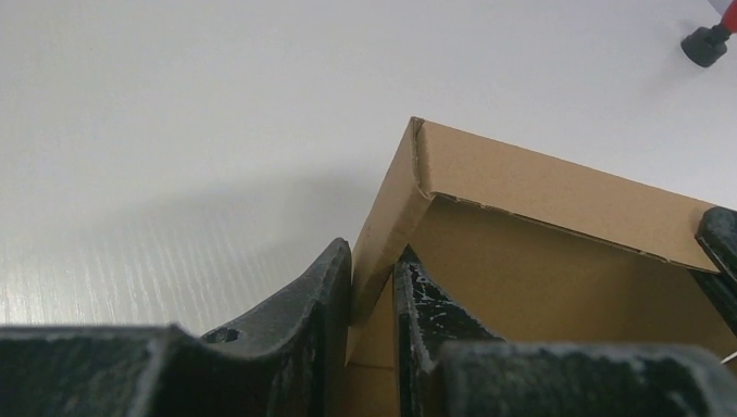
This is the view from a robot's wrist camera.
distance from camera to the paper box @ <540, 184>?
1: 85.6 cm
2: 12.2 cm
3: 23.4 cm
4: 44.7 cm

2

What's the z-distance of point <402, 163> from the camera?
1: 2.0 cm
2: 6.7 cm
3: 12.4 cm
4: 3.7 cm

3

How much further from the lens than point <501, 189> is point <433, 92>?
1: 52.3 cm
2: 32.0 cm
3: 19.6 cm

3

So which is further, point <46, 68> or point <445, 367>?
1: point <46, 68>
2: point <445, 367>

1

